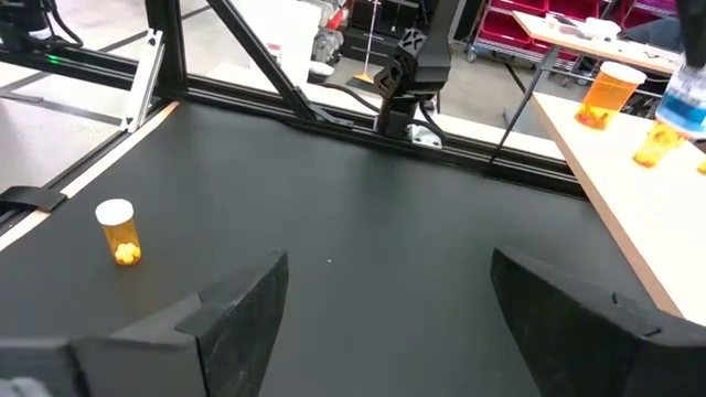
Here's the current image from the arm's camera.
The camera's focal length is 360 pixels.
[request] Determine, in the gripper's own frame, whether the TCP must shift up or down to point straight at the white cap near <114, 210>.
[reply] down
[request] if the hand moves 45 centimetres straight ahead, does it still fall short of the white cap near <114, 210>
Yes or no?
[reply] no
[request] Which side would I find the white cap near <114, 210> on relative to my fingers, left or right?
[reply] left
